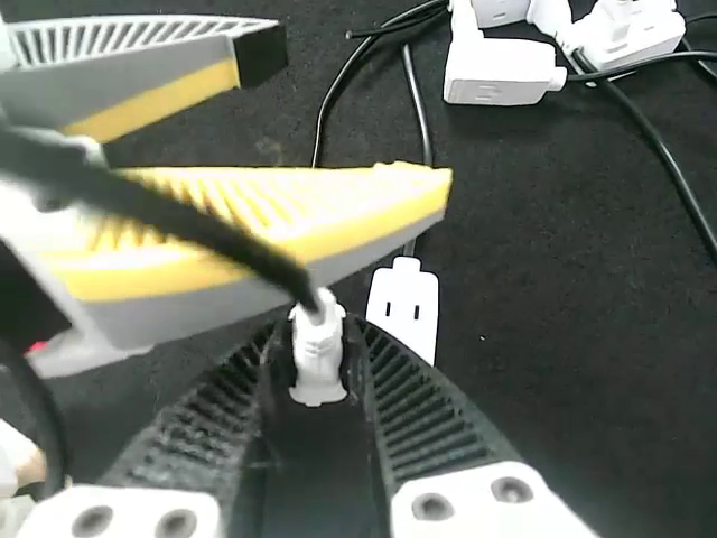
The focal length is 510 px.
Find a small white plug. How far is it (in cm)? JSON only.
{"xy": [316, 355], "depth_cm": 12.2}
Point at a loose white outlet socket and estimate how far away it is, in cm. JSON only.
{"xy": [402, 306], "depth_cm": 21.7}
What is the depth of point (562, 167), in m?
0.248
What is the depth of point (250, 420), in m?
0.094
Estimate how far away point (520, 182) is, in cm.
24.8
